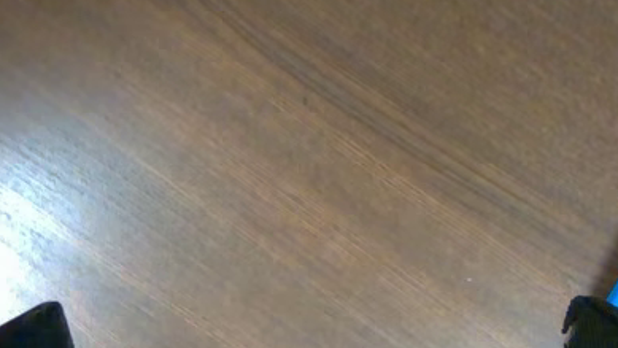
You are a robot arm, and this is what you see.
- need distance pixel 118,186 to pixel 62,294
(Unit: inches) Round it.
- 4 in.
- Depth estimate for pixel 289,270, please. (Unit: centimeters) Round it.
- 35 cm.
